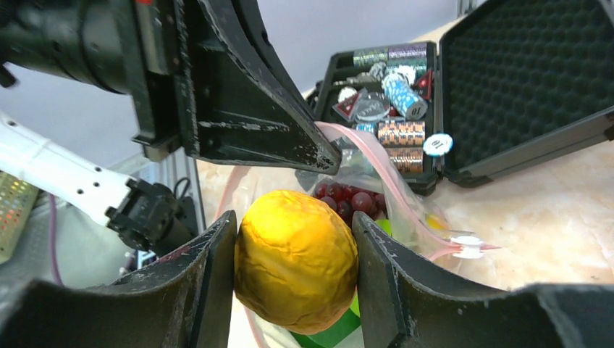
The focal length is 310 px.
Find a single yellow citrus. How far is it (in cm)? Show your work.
Position in the image: (295, 268)
Edges: (272, 322), (321, 201)
Size in pixels = √((321 − 272)² + (322 − 201)²) = 131 px
Actual size ≈ 5.3 cm
Distance = focal length × actual size / size in pixels = 310 × 5.3 / 131 = 12.5 cm
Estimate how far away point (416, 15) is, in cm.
73.7
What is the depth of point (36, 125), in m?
0.626
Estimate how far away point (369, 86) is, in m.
0.559
